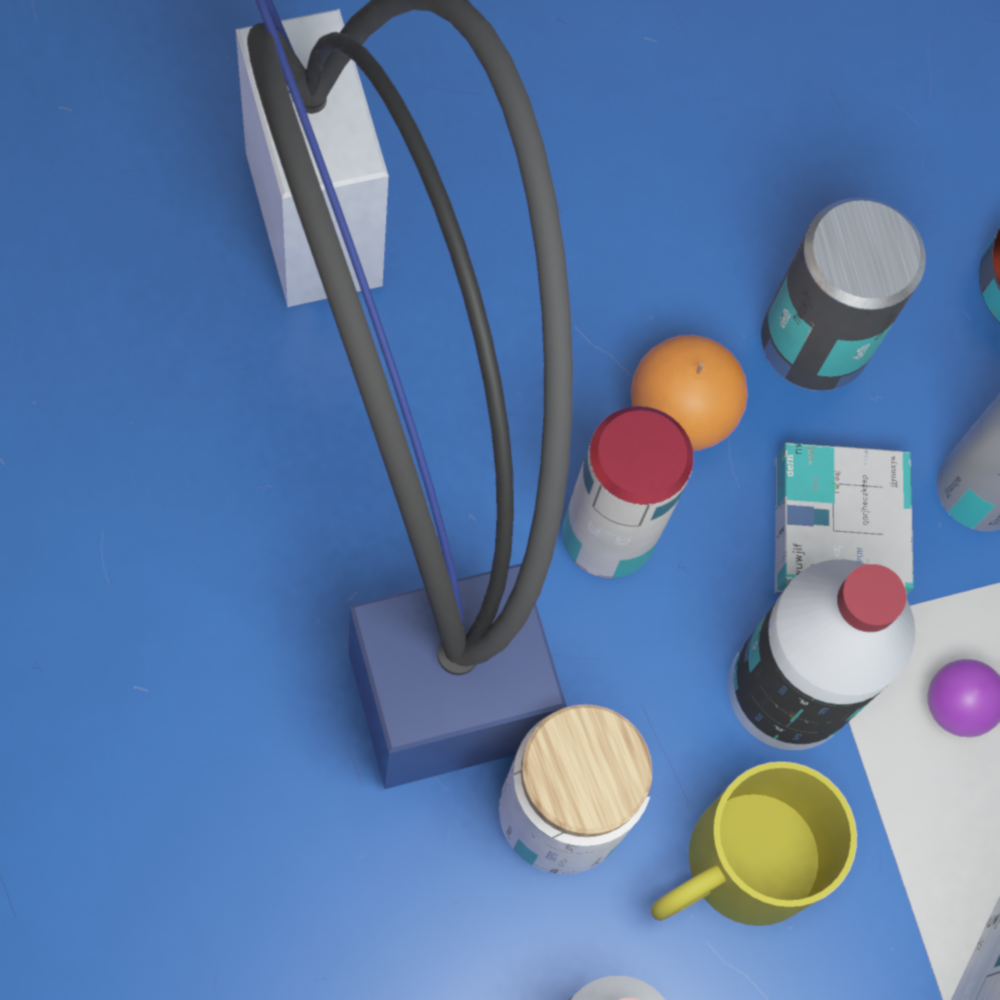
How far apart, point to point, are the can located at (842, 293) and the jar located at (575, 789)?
They're about 30.3 cm apart.
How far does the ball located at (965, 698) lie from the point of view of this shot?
About 106.2 cm.
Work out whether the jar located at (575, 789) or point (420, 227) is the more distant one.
It would be point (420, 227).
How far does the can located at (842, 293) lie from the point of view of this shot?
Close to 104.8 cm.
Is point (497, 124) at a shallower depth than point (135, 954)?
no
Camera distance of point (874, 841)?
107.6 cm.
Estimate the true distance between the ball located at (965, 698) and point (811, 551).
Close to 11.5 cm.
